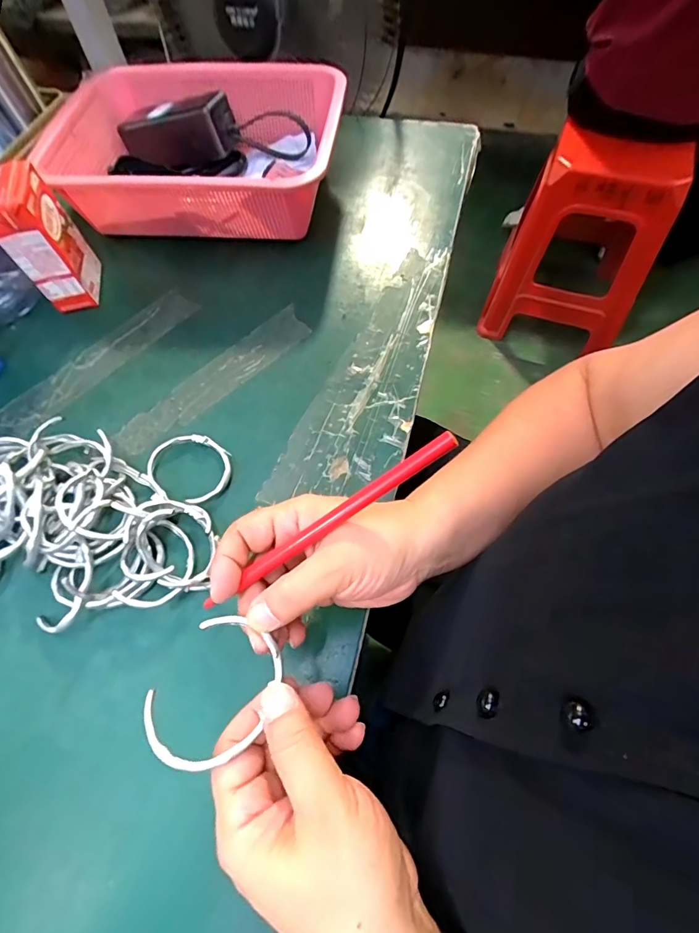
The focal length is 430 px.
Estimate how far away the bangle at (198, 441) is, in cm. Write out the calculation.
Endpoints: (146, 469), (231, 469)
Real size ≈ 6.8 cm
Size in the image = 231 - 146 = 85 px
Distance from the camera = focal length × real size / size in the image = 430 × 6.8 / 85 = 34.4 cm
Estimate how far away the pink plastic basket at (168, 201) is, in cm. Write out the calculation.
Endpoints: (31, 149), (330, 157)
Real size ≈ 32.8 cm
Size in the image = √((330 - 31)² + (157 - 149)²) = 299 px
Distance from the camera = focal length × real size / size in the image = 430 × 32.8 / 299 = 47.2 cm
